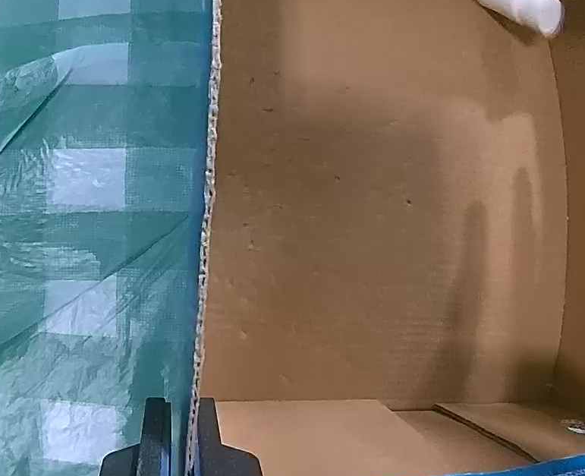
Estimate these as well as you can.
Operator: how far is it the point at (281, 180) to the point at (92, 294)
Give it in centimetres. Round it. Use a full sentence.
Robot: The 3D distance between the point at (281, 180) and the point at (92, 294) comes to 10 centimetres.
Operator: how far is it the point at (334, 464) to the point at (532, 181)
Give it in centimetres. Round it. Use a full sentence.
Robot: The 3D distance between the point at (334, 464) and the point at (532, 181) comes to 19 centimetres.
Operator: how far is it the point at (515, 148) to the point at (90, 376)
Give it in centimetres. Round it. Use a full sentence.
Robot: The 3D distance between the point at (515, 148) and the point at (90, 376) comes to 25 centimetres.
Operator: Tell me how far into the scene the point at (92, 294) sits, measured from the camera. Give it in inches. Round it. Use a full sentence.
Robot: The range from the camera to the point at (92, 294) is 7 inches.
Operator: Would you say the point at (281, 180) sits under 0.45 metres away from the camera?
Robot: yes
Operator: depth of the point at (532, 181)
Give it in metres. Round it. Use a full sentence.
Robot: The point at (532, 181) lies at roughly 0.25 metres from the camera.
